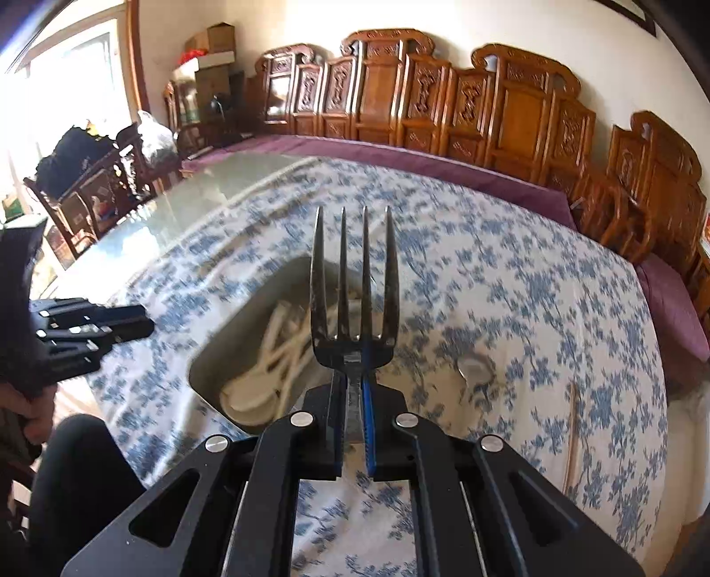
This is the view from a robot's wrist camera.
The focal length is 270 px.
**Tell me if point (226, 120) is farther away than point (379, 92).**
Yes.

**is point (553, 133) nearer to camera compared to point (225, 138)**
Yes.

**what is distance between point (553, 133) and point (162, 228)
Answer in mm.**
1460 millimetres.

